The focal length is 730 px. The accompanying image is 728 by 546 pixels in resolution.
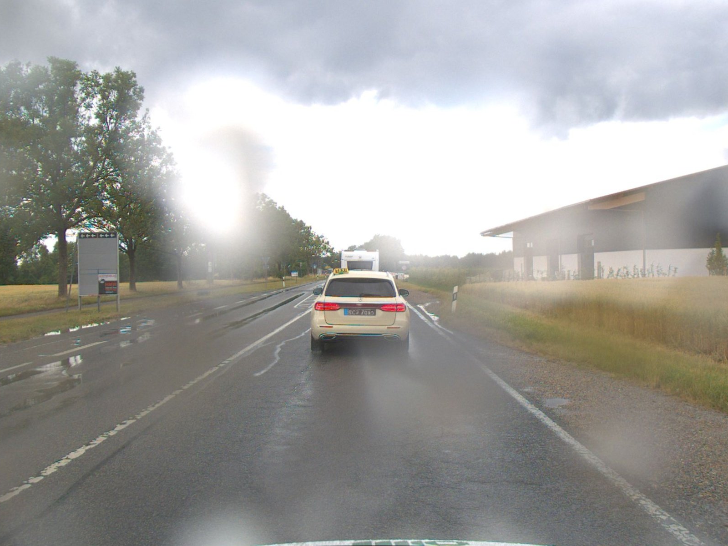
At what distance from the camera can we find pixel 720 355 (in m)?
14.3

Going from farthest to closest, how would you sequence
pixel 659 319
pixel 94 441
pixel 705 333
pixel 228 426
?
pixel 659 319 → pixel 705 333 → pixel 228 426 → pixel 94 441

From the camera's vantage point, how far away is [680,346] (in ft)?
53.7

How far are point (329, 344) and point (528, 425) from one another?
230 inches

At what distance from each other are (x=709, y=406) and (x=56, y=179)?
39.8 m

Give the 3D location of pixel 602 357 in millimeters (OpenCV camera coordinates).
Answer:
(4162, 1406, 12804)

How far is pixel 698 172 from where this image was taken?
61161mm

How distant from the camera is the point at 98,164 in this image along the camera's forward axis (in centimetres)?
4484

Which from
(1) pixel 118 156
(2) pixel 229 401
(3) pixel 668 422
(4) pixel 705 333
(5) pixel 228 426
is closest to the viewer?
(5) pixel 228 426

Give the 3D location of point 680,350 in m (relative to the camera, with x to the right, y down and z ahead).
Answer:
(6.33, 1.48, 14.63)

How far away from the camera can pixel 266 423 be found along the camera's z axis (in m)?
7.41

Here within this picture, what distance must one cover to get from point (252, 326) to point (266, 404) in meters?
12.0

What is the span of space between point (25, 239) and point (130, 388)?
3225cm

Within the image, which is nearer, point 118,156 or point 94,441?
point 94,441

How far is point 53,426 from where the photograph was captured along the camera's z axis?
7.36 m

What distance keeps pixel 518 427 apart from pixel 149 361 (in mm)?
7771

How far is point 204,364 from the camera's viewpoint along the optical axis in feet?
39.3

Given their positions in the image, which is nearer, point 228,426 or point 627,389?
point 228,426

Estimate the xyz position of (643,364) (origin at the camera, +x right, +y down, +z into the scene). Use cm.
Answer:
(436, 136, 1143)

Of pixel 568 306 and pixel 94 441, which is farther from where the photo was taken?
pixel 568 306

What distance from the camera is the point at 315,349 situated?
12.8 meters

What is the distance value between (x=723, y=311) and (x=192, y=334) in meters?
12.1

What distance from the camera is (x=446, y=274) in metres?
69.8
